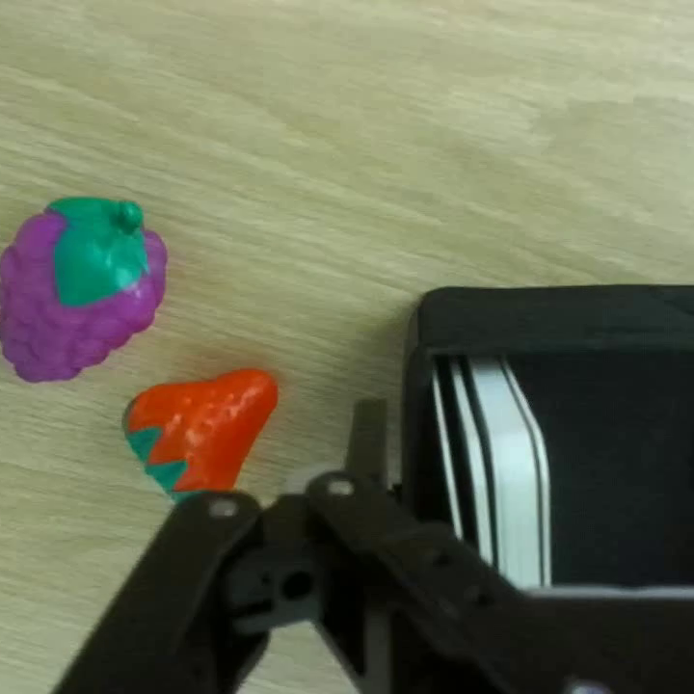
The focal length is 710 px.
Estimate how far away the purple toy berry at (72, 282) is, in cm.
20.2
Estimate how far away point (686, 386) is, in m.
0.252
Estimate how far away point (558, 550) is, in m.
0.273
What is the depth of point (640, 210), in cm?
23.6
